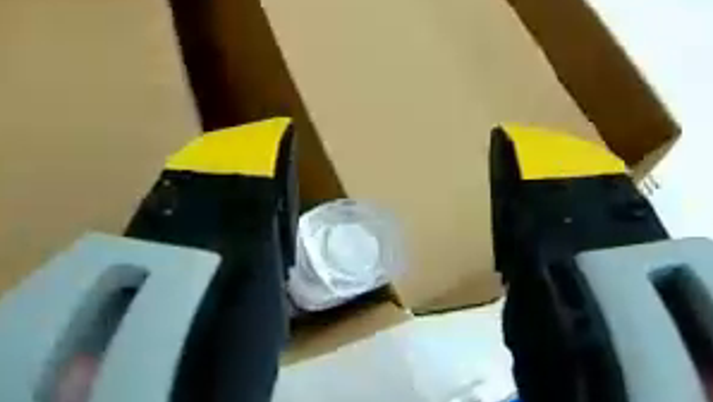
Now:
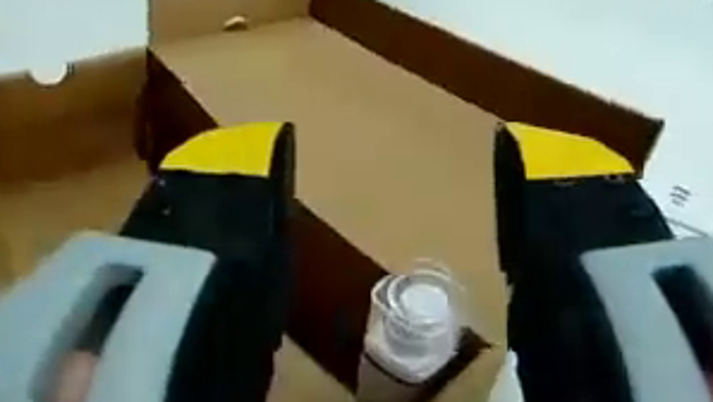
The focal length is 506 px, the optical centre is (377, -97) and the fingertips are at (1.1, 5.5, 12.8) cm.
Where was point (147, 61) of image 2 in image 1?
out of view
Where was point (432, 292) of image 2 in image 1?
[363, 239]
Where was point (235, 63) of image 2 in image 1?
out of view
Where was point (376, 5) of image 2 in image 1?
out of view
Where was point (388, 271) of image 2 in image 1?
[341, 190]
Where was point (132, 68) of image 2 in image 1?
out of view
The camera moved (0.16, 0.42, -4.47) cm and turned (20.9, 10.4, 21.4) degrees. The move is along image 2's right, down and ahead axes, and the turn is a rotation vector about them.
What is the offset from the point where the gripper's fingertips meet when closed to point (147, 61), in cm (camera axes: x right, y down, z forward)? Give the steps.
Match in image 1: out of view, so can't triangulate
Depth by eye ~ 31.6 cm
Right of the camera ~ -16.2 cm
Down from the camera ~ 11.0 cm
Offset = (right, down, depth) - fingertips = (-16.2, 11.0, 31.6) - (1.1, 5.5, 12.8) = (-17.3, 5.5, 18.8) cm
If I closed now, would that point be between the fingertips? no
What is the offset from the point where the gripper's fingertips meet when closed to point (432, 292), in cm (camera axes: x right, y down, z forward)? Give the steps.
Match in image 1: (363, 239)
Lens distortion: too large to triangulate
Depth by eye ~ 14.9 cm
Right of the camera ~ 2.1 cm
Down from the camera ~ 14.8 cm
Offset = (right, down, depth) - fingertips = (2.1, 14.8, 14.9) - (1.1, 5.5, 12.8) = (1.0, 9.3, 2.1) cm
If I closed now, would that point be between the fingertips? no
